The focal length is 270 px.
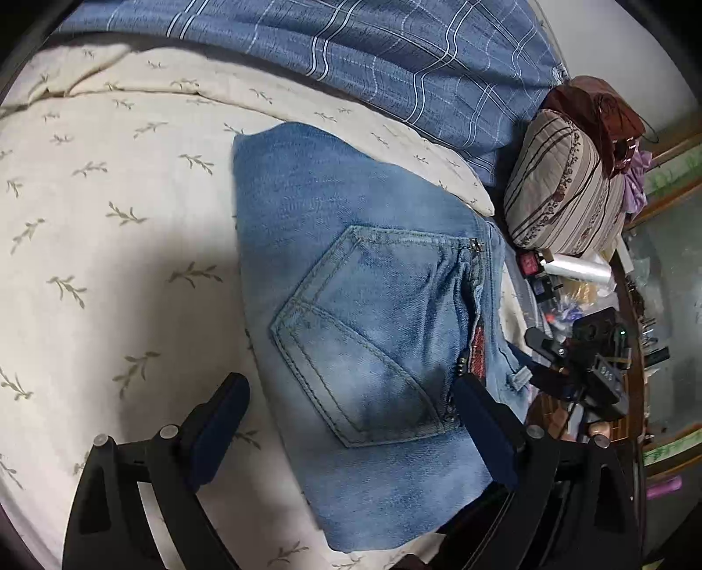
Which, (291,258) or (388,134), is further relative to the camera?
(388,134)

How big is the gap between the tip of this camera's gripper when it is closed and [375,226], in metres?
0.07

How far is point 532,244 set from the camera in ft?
1.60

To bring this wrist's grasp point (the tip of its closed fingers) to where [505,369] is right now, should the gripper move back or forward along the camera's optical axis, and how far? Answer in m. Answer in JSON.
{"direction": "forward", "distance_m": 0.044}

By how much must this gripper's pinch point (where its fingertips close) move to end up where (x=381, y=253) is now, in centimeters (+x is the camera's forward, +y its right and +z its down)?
(0.0, 1.6, -5.9)

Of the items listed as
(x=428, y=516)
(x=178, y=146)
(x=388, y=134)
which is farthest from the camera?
(x=388, y=134)

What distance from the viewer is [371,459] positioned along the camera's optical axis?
4.18 inches

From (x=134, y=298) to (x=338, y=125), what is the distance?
0.24 m

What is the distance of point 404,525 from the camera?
0.10 meters

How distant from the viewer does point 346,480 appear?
0.10m

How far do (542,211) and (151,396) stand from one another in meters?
0.61

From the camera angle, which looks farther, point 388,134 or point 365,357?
point 388,134

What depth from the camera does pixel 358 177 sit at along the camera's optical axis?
13.1 cm

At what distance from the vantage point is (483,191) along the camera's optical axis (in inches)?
15.51

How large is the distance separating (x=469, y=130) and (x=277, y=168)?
434 mm

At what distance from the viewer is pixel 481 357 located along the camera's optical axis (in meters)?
0.14

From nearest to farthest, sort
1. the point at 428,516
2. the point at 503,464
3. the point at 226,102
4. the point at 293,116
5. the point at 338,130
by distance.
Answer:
1. the point at 503,464
2. the point at 428,516
3. the point at 226,102
4. the point at 293,116
5. the point at 338,130

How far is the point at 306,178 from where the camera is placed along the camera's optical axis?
0.12 metres

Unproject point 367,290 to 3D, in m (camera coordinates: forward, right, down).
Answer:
(0.125, 0.008, -0.005)

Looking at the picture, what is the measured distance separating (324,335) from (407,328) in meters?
0.04

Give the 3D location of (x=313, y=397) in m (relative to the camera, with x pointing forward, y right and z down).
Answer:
(0.109, -0.016, 0.041)

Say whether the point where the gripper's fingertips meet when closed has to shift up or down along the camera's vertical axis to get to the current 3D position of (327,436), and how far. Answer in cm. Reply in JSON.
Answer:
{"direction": "down", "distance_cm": 2.4}

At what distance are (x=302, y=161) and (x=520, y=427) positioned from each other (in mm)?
149

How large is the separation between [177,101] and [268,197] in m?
0.14

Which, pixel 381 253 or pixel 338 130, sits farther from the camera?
pixel 338 130

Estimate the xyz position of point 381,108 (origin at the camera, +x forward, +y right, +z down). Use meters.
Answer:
(0.280, 0.041, -0.249)

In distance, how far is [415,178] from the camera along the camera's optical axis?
149 mm
